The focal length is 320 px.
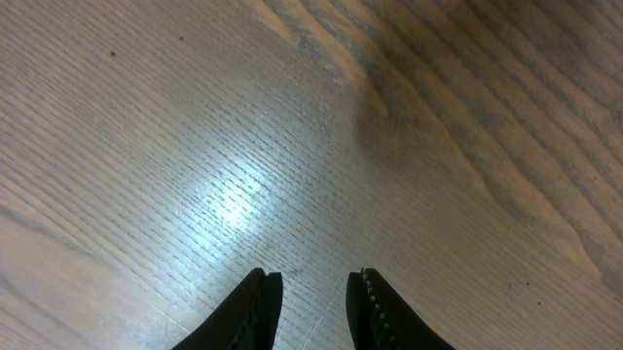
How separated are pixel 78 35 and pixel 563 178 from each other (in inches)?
10.87

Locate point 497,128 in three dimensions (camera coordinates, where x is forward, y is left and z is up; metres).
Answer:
(0.168, -0.098, 0.025)

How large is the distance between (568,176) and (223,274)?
0.210m

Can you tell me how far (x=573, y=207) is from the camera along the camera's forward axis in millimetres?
176

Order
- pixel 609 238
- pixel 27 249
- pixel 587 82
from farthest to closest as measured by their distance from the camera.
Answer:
1. pixel 27 249
2. pixel 609 238
3. pixel 587 82

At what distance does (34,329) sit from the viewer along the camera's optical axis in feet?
0.740

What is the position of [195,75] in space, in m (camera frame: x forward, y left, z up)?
(0.171, 0.065, 0.055)

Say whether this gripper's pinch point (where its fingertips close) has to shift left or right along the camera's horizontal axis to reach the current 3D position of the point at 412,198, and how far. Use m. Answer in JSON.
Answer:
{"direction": "right", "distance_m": 0.057}

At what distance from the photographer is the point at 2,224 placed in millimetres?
204

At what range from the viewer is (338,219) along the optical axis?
0.614 ft

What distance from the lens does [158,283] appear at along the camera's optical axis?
0.683 ft

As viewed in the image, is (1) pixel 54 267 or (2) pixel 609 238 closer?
(2) pixel 609 238

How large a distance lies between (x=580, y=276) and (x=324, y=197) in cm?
16.0

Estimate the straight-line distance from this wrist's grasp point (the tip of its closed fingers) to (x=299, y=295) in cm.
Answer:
11.6

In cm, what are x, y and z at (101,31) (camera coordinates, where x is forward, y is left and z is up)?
(16.8, 11.4, 7.8)

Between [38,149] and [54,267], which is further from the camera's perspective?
[54,267]

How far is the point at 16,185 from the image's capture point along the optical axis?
0.196 meters

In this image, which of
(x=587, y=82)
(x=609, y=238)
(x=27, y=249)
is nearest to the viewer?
(x=587, y=82)

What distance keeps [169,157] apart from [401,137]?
0.133 metres

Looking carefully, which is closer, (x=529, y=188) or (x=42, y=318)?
(x=529, y=188)

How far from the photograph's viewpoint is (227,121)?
0.176m

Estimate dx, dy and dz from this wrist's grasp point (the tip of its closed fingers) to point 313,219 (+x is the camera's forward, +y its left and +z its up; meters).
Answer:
(0.093, -0.001, 0.008)

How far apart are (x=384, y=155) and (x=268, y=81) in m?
0.075

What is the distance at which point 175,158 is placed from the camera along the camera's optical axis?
0.184m

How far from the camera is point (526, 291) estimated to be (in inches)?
7.53

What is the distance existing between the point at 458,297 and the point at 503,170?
0.274ft

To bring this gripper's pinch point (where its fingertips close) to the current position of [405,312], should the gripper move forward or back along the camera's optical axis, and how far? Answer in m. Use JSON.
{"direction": "back", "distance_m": 0.028}
